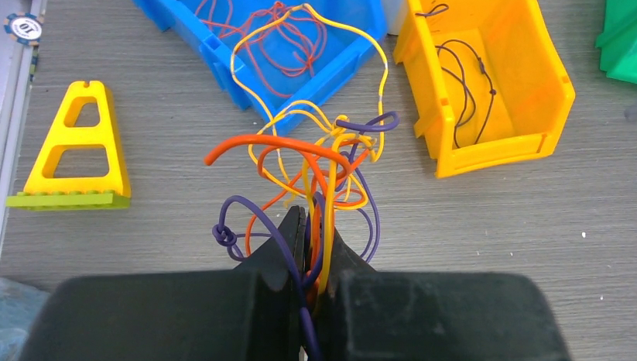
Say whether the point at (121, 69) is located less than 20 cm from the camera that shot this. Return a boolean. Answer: False
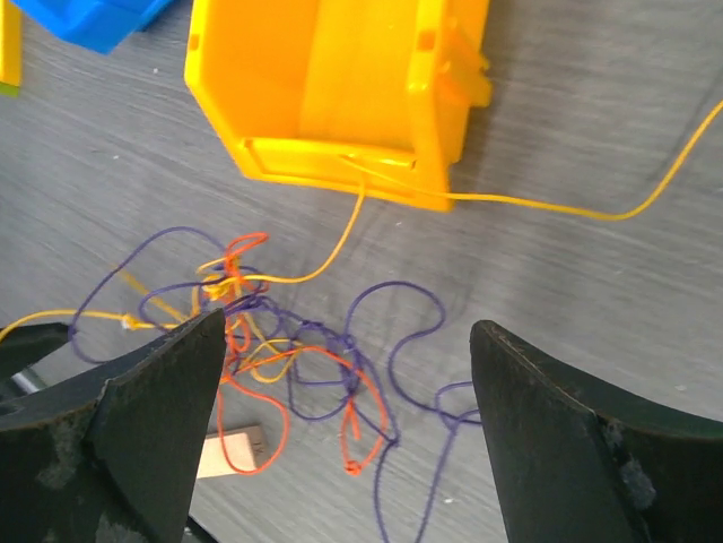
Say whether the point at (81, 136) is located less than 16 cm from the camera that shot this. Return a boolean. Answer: False
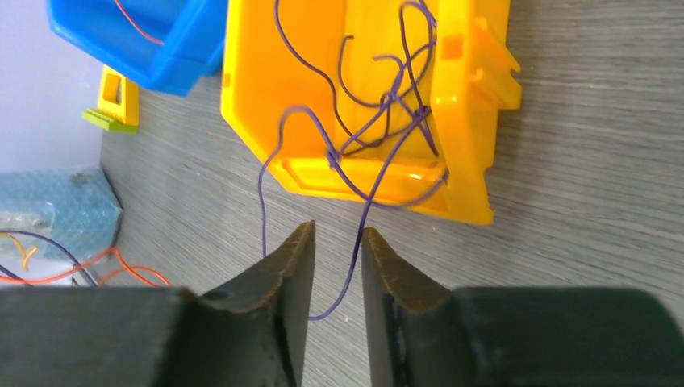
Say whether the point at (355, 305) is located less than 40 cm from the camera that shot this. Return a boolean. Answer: True
